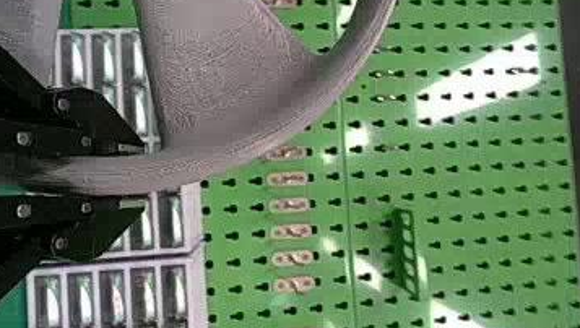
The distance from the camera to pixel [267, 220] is 25.6 in.
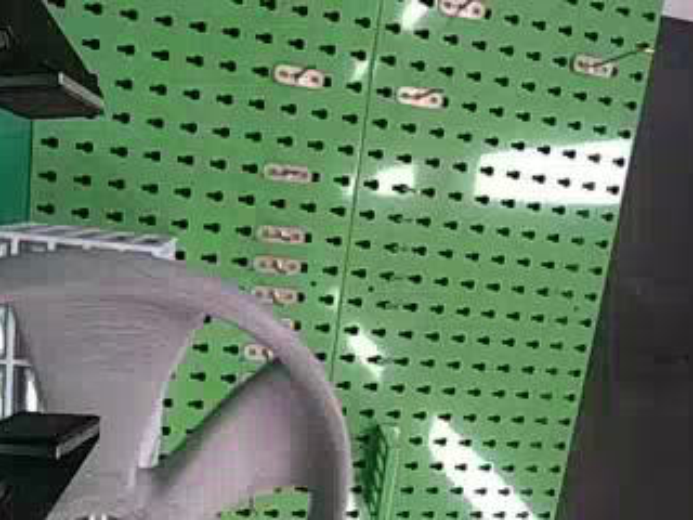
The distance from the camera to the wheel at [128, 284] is 7.8 in.
